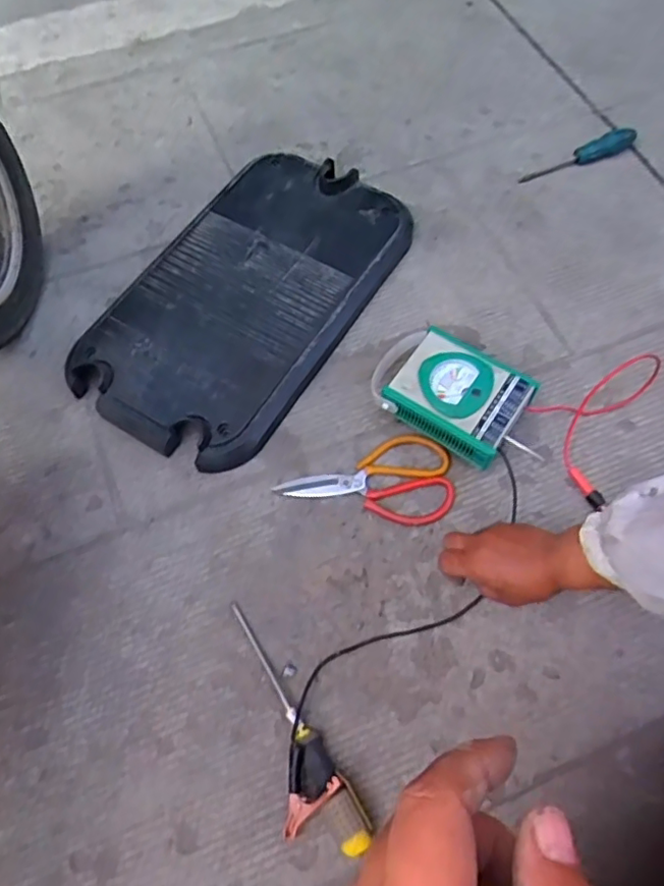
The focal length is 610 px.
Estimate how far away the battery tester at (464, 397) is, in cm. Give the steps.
Opposite edges: (376, 367), (539, 456)
Real span parallel to the image plane ≈ 22.1 cm
Span in pixels = sqrt((539 - 376)^2 + (456 - 367)^2) = 186 px
Depth = focal length * real span / span in pixels = 610 * 22.1 / 186 = 72.5 cm
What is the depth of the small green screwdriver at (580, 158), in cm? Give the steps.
Opposite edges: (523, 183), (633, 129)
Real span parallel to the image plane ≈ 19.2 cm
Span in pixels = sqrt((633 - 523)^2 + (183 - 129)^2) = 123 px
Depth = focal length * real span / span in pixels = 610 * 19.2 / 123 = 95.2 cm
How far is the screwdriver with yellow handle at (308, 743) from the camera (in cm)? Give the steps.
Opposite edges: (231, 605), (356, 858)
Real span parallel to the image plane ≈ 27.6 cm
Span in pixels = sqrt((356 - 231)^2 + (858 - 605)^2) = 282 px
Depth = focal length * real span / span in pixels = 610 * 27.6 / 282 = 59.7 cm
